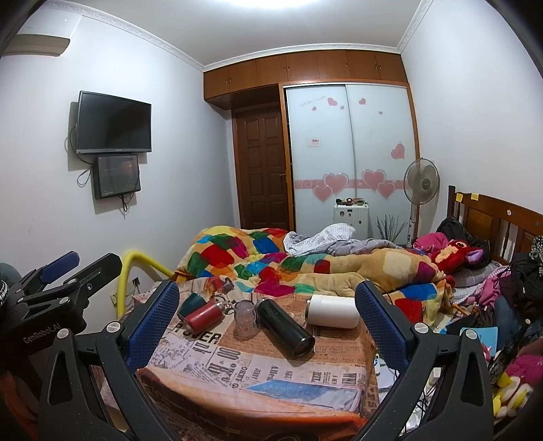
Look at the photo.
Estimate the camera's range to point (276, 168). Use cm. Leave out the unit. 295.8
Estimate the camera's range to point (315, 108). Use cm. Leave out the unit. 205.0
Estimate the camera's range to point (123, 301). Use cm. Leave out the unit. 116.4
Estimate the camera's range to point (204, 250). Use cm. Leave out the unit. 108.6
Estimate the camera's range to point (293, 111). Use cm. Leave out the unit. 213.3
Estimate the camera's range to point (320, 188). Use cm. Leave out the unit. 227.7
